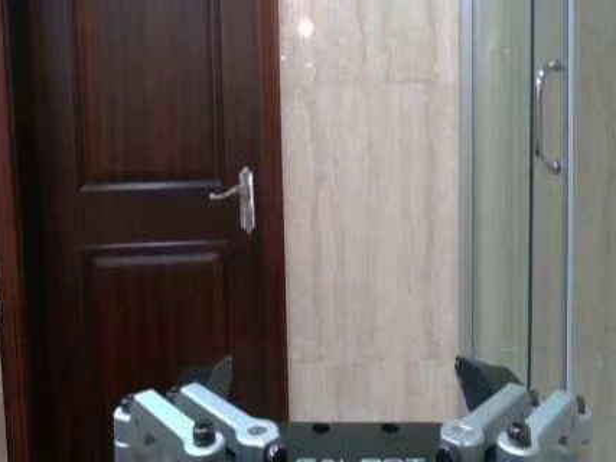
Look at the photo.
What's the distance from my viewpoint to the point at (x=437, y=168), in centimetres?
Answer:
Roughly 131.2 cm from the viewpoint.
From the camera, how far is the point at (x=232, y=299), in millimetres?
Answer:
Somewhere near 1429 mm.
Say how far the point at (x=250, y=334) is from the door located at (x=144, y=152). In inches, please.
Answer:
I get 20.5 in.
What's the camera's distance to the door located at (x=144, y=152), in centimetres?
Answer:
The camera is 140.6 cm from the door located at (x=144, y=152).
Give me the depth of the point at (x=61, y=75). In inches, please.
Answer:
I'd say 54.8 in.
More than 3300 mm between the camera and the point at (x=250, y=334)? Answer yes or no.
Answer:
No
